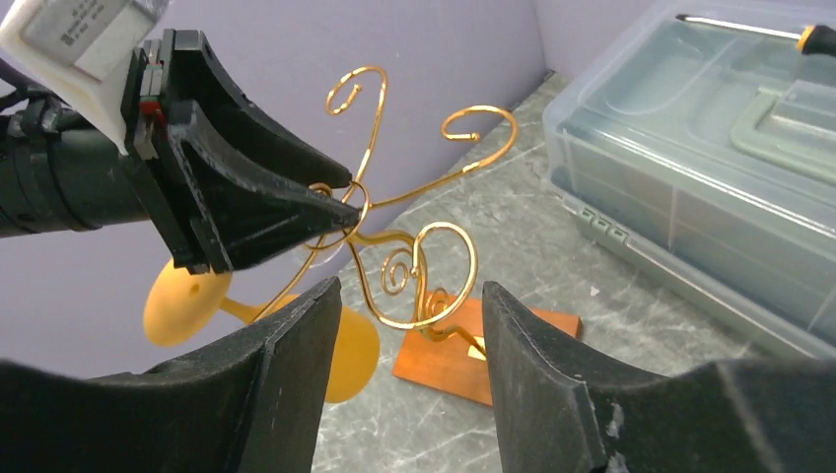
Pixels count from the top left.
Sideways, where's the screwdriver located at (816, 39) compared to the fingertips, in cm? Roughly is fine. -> 29 cm right
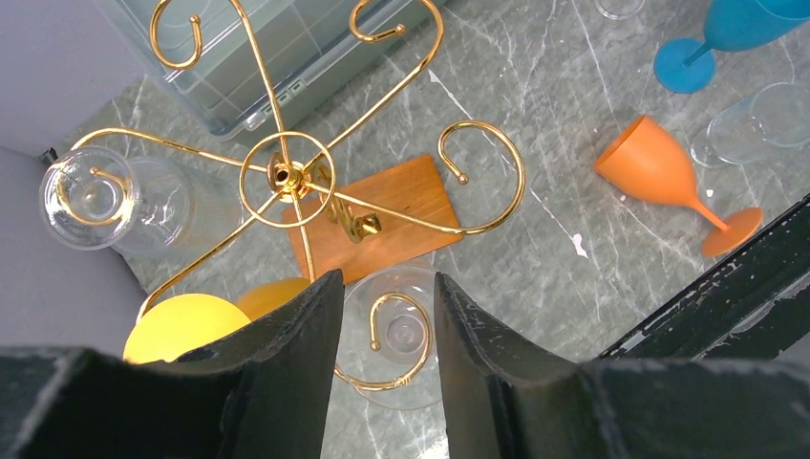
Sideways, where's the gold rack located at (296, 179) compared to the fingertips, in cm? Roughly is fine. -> 6 cm left
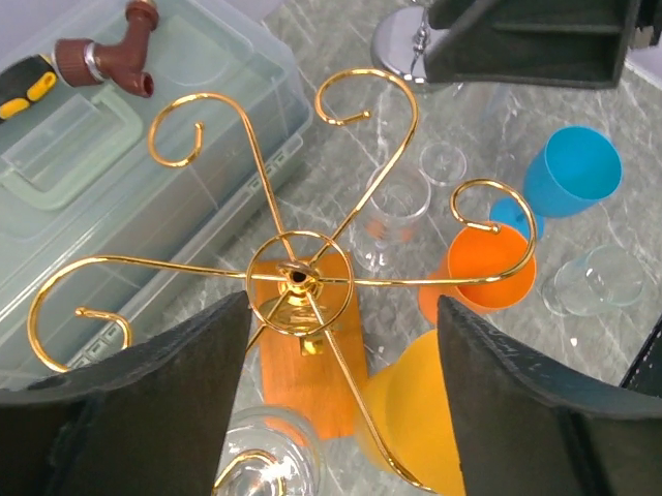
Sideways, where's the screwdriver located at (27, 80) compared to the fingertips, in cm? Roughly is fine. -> 27 cm left
